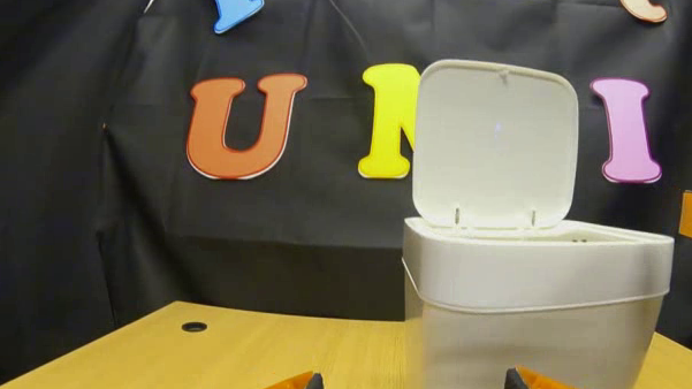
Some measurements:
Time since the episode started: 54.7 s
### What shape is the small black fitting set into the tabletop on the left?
It looks like a flat oval from this angle.

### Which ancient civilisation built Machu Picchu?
Machu Picchu was built by the Inca.

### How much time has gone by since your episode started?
54.7 seconds have gone by since the episode started.

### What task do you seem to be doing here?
Opening or closing a bin lid

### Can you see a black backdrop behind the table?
Yes, there is one.

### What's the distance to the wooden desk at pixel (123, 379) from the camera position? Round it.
39 cm

